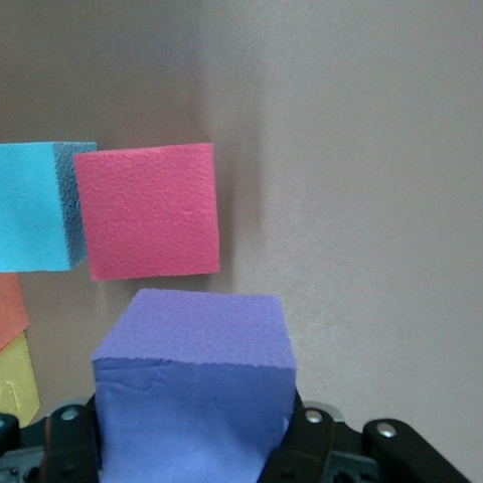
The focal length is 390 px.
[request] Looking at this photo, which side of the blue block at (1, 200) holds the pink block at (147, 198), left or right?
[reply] Right
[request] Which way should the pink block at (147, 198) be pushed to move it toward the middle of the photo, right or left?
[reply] Right
